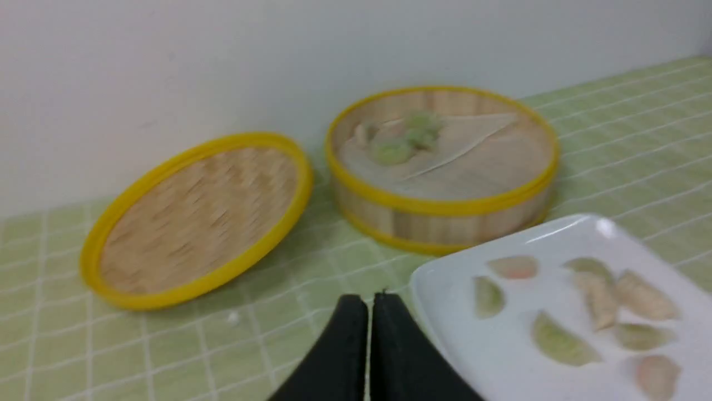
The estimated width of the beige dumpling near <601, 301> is 26 millimeters.
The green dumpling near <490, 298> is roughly 27 millimeters across.
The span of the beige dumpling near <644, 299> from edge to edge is 28 millimeters.
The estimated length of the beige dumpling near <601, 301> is 55 millimeters.
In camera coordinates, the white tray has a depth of 413 millimeters.
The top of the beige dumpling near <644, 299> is 26 millimeters above the table.
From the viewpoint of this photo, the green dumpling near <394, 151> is 599 millimeters away.
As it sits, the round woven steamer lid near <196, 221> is 79 millimeters tall.
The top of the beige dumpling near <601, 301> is 20 millimeters above the table.
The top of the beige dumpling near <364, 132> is 46 millimeters above the table.
